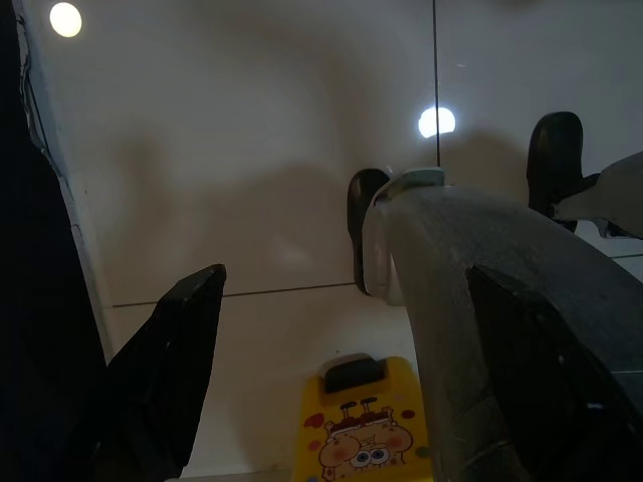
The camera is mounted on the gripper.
Operator: Between the spot at <311, 201> and the spot at <307, 238>, how far is it? (Unit: millimetres) Digits only.
Robot: 53
Operator: Quick one: depth of the spot at <282, 253>? (Unit: millimetres) Digits only.
Robot: 574
Operator: What is the distance between the camera and the spot at <311, 201>? (Unit: millimetres) Digits only.
Robot: 557
Operator: The spot at <303, 122> is how far from the camera? (Unit: millimetres) Digits only.
Robot: 530
Operator: Depth estimate for the spot at <333, 286>, please. (Unit: millimetres) Digits only.
Robot: 587
Operator: How far away from the viewer does the spot at <22, 15> sit? (Unit: millimetres) Digits only.
Robot: 473
Operator: Of the spot at <307, 238> and the spot at <358, 441>, which is a longer way from the camera?
Robot: spot at <307, 238>
Operator: Using depth, how far is the spot at <282, 253> from the spot at <333, 286>? (Unit: millimetres) Digits only.
Robot: 88
